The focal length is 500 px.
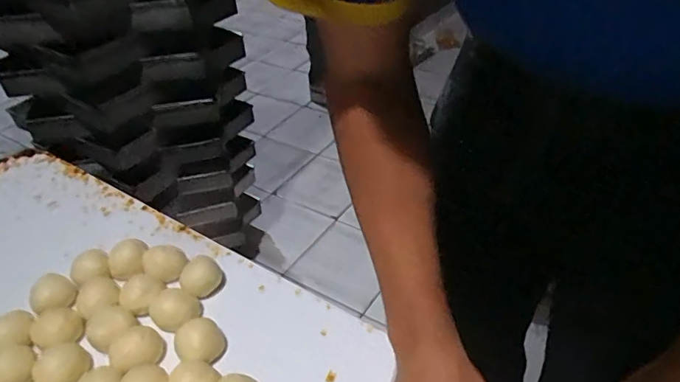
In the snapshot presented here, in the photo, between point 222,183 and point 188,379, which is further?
point 222,183

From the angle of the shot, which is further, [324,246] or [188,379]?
[324,246]

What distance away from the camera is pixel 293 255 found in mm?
1604

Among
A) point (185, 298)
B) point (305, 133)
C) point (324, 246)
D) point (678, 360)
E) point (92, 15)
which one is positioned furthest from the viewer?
point (305, 133)

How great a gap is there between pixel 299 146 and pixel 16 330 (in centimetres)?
163.4

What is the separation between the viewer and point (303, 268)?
1.54 meters

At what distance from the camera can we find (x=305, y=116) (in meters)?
2.24

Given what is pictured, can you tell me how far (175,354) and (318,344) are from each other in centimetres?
14.5

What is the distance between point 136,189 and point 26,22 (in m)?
0.42

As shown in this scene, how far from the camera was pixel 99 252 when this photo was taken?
0.60 metres

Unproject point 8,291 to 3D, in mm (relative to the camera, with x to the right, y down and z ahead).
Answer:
(-439, 133, 665)

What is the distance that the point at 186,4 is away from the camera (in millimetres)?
1033

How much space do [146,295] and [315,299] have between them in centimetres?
18.1

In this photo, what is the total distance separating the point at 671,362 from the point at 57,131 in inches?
46.22

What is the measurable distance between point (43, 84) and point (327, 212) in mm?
928

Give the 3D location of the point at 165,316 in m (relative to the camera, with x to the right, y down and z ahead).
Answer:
(-0.180, 0.130, 0.516)

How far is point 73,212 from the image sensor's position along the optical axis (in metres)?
0.73

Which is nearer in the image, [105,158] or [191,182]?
[105,158]

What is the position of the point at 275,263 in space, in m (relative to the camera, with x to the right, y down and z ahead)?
(-0.203, 0.229, 1.577)

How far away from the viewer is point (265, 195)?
1.87 meters

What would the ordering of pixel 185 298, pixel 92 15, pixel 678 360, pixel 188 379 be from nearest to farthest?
pixel 678 360, pixel 188 379, pixel 185 298, pixel 92 15

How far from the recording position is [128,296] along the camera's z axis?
532 millimetres

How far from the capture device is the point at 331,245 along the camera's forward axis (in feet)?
5.21
